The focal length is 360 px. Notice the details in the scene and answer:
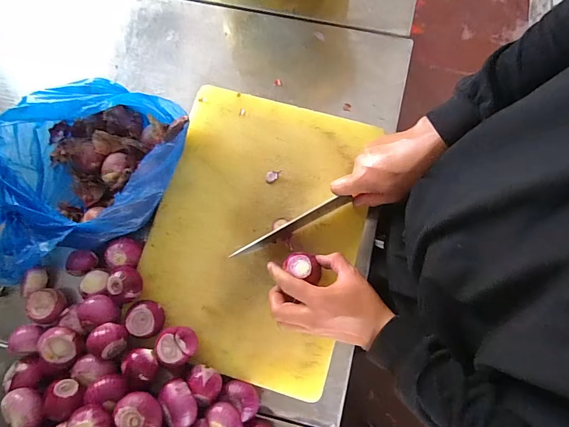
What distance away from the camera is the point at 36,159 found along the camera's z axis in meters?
0.56

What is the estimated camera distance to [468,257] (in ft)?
1.00

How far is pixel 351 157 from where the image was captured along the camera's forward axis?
1.747 ft

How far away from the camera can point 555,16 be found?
0.35 metres

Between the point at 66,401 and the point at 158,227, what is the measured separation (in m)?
0.24

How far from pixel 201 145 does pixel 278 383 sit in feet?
1.18

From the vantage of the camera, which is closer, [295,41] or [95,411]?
[95,411]

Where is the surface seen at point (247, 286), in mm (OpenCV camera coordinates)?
(-54, 106, 514)

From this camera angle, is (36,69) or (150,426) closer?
(150,426)

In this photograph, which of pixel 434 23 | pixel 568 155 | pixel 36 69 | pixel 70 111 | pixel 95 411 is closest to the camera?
pixel 568 155

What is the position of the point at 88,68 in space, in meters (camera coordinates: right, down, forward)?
(-0.440, -0.325, 0.800)

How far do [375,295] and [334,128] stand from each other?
10.14 inches

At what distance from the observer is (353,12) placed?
0.60 meters

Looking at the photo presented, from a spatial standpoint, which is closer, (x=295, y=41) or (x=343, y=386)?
(x=343, y=386)

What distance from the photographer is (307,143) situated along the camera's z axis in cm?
54.1

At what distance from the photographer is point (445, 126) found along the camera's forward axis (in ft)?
1.30

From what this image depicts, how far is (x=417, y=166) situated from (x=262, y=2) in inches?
17.27

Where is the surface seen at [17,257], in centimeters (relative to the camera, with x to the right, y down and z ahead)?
(-38.4, 6.3, 51.4)

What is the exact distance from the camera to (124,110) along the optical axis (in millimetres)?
568

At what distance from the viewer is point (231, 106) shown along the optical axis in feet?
1.82

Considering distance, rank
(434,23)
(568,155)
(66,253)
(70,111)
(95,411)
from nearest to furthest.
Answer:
1. (568,155)
2. (95,411)
3. (70,111)
4. (66,253)
5. (434,23)

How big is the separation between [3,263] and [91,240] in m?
0.14

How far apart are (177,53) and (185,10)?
85mm
